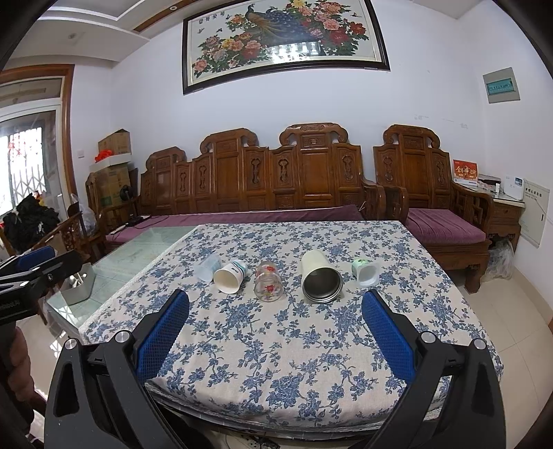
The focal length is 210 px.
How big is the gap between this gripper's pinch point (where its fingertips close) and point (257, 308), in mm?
360

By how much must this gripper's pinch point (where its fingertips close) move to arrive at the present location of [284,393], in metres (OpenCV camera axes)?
(0.014, 0.210, 0.130)

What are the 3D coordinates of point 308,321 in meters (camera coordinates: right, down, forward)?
(0.068, 0.182, 0.408)

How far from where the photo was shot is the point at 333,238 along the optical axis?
2.528 feet

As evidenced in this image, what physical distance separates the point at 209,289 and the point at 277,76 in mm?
1654

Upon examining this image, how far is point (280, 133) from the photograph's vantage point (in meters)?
1.55

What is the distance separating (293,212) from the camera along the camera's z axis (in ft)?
4.79

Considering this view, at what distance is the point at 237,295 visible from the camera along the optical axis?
509 millimetres

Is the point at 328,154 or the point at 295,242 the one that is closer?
the point at 295,242

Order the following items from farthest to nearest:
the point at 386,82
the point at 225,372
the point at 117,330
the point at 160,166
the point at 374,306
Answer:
the point at 160,166 → the point at 386,82 → the point at 117,330 → the point at 225,372 → the point at 374,306

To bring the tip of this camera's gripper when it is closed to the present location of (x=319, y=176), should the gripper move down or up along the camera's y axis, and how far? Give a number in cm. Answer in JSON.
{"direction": "up", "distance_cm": 45.7}

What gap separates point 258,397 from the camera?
0.829ft

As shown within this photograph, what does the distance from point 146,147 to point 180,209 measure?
855mm

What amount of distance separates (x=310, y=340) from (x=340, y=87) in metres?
1.70

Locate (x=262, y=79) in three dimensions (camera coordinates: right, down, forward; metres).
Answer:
(-0.103, -1.252, 1.411)

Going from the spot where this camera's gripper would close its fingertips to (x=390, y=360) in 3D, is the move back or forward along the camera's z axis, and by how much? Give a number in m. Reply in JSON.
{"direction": "back", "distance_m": 0.059}

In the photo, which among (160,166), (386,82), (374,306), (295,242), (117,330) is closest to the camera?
(374,306)

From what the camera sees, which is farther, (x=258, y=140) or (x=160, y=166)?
(x=160, y=166)

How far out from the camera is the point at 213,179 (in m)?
1.72

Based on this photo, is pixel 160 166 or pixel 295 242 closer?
pixel 295 242

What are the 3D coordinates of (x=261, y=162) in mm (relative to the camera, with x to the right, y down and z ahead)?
(-108, -552, 1608)

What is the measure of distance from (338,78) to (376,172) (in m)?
0.81

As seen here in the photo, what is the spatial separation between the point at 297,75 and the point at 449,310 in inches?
69.23

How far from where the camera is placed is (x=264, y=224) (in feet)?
3.19

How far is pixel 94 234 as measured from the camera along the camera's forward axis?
4.794 feet

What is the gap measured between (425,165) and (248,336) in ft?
5.58

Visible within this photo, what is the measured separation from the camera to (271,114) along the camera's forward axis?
4.953ft
